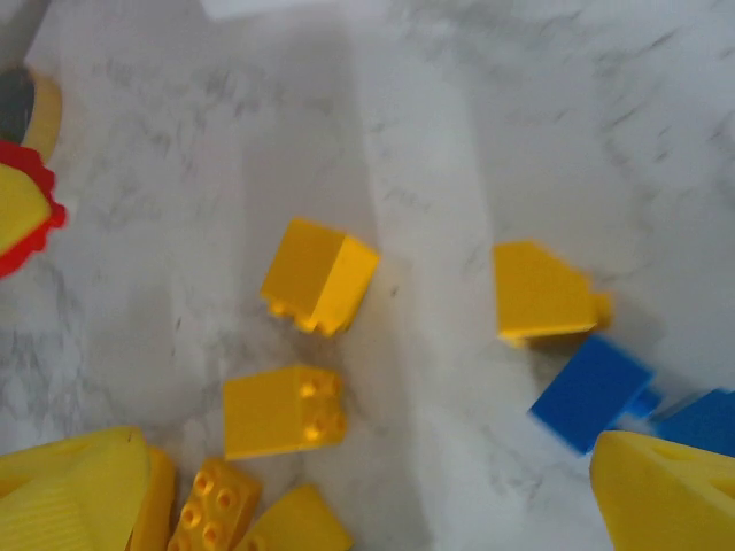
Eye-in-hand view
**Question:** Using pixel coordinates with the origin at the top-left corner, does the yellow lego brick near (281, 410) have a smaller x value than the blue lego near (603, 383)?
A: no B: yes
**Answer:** B

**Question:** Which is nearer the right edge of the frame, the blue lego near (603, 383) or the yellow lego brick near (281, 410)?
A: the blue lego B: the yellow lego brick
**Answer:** A

